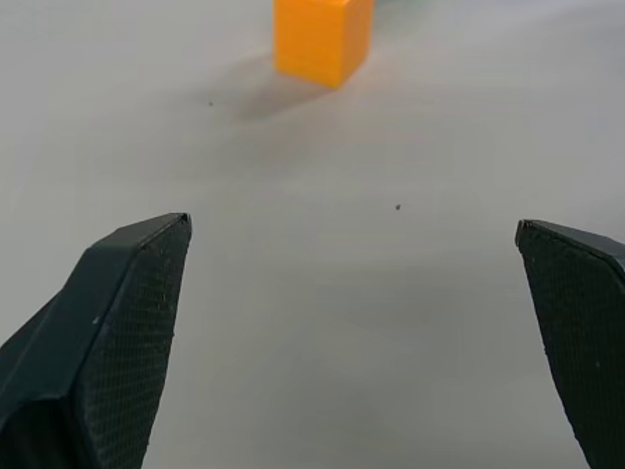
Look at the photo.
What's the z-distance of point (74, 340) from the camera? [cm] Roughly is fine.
6 cm.
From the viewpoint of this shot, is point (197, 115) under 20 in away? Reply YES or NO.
YES.
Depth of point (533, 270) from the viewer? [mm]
97 mm.
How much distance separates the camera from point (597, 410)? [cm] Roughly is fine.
7 cm.
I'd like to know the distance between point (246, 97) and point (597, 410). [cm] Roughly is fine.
18 cm.
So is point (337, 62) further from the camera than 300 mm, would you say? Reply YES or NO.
NO.
